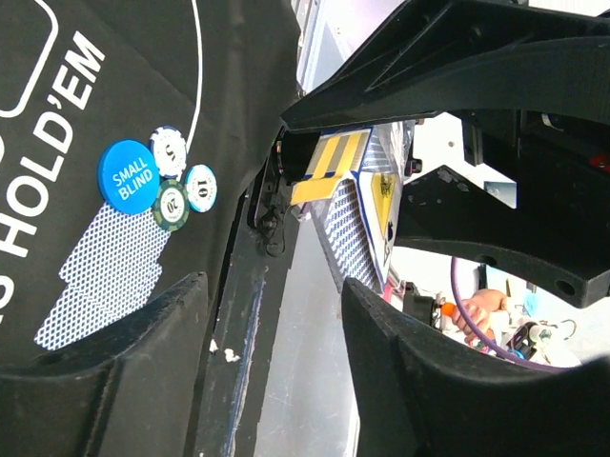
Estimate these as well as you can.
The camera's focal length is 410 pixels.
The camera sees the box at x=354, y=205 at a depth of fifteen centimetres.
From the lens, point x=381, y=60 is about eighteen centimetres away.
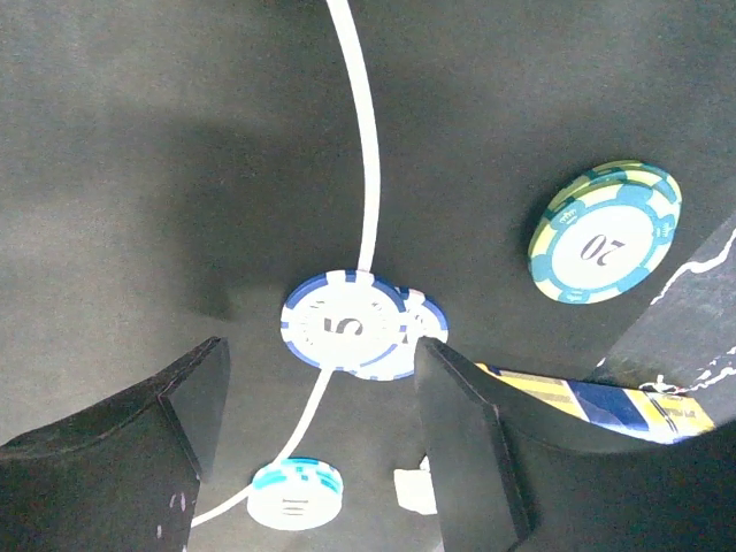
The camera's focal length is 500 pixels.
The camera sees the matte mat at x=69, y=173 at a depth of twelve centimetres.
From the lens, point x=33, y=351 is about sixteen centimetres away.
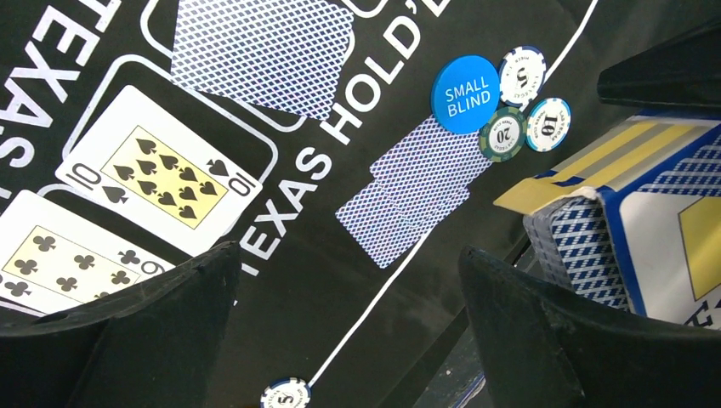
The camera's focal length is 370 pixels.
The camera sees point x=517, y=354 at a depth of ten centimetres.
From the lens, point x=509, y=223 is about thirty centimetres away.
